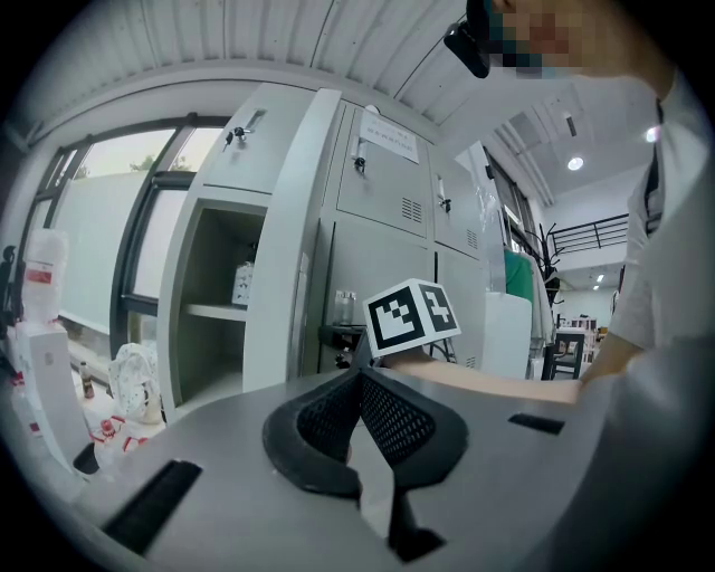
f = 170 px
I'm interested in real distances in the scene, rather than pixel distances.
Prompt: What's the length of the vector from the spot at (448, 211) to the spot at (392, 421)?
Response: Approx. 547 millimeters

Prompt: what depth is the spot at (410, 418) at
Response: Approx. 63 millimeters

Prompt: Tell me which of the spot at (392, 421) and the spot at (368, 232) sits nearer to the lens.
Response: The spot at (392, 421)

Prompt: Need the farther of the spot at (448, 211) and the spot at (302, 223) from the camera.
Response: The spot at (448, 211)

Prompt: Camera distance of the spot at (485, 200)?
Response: Approx. 800 millimeters

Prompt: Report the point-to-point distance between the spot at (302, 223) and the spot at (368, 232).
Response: Approx. 296 millimeters

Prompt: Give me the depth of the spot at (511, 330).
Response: Approx. 522 millimeters

